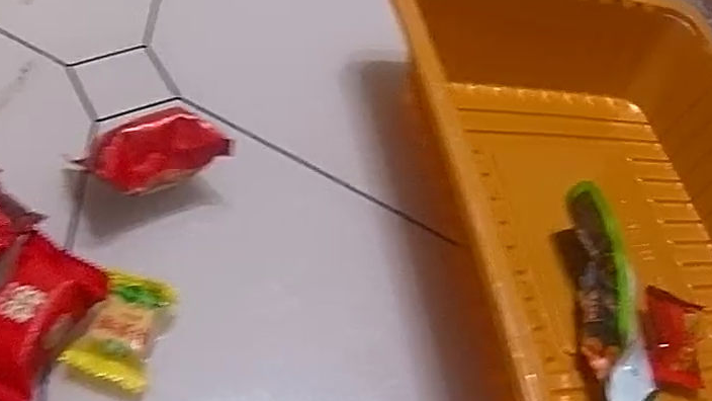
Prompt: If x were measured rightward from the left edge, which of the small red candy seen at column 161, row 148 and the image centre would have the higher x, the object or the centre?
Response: The centre.

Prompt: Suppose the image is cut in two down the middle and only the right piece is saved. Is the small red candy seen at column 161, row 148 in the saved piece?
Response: No.

